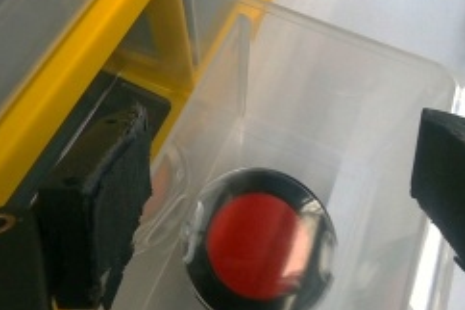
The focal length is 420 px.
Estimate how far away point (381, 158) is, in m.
0.227
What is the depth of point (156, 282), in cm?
19.1
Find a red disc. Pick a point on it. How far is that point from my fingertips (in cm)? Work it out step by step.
Where the fingertips would meet: at (283, 133), depth ≈ 11.2 cm
Red disc: at (258, 239), depth ≈ 16.8 cm
Forward = object depth − fingertip depth = 16.8 − 11.2 = 5.6 cm
Right of the fingertips ≈ -0.5 cm
Down from the fingertips ≈ 4.6 cm
Total distance = √(forward² + right² + down²) = √(5.6² + (-0.5)² + 4.6²) = 7.3 cm
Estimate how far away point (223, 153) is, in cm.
23.1
